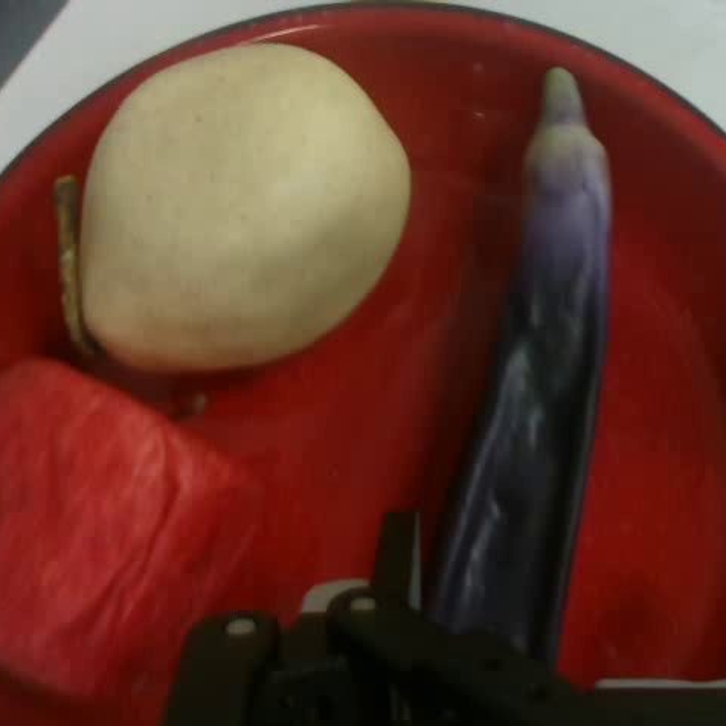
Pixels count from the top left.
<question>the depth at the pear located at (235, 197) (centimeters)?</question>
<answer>21.0 centimeters.</answer>
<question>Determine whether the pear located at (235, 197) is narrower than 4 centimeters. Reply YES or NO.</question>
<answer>NO.</answer>
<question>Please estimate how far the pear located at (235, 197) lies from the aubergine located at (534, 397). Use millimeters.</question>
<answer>87 millimeters.</answer>
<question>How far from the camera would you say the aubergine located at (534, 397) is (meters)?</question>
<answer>0.236 meters.</answer>
